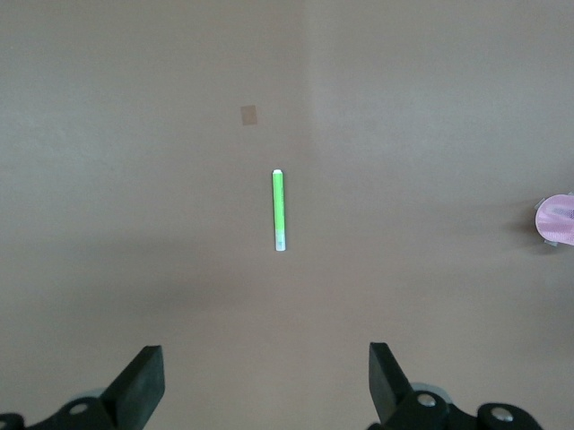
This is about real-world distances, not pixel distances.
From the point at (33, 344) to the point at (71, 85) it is 0.435 metres.
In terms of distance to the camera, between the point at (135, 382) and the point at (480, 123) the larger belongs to the point at (480, 123).
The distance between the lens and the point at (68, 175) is 0.554 metres.
